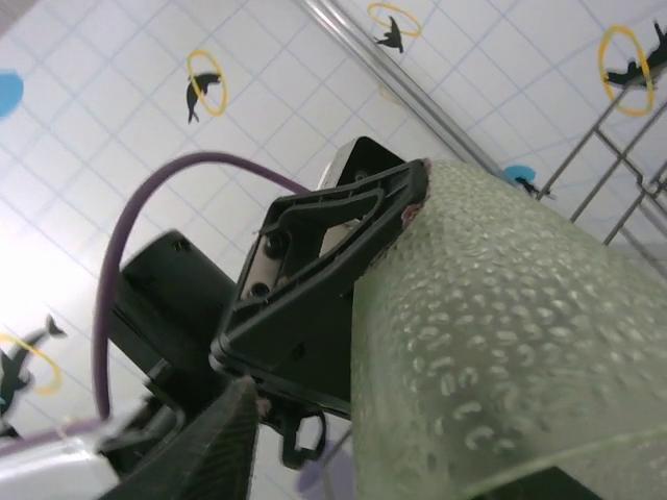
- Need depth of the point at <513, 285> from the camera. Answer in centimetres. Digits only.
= 7.2
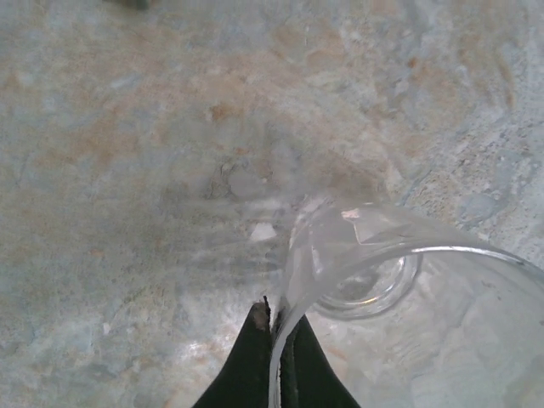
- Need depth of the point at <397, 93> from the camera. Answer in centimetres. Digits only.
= 15.4
